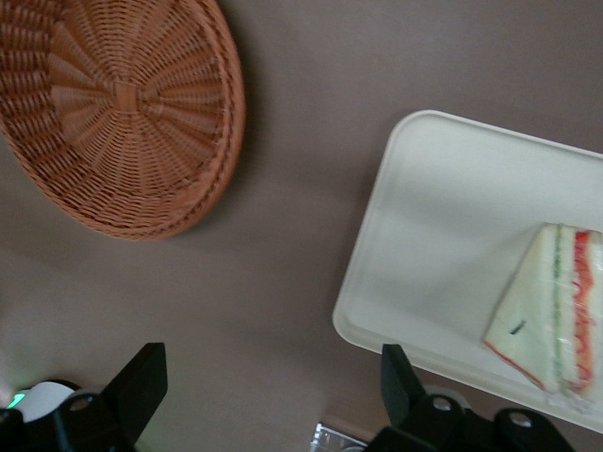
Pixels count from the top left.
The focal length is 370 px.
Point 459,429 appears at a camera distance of 10 cm.
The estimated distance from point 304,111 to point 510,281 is 26 cm.
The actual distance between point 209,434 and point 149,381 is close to 51 cm.
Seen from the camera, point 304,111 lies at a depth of 36 cm.
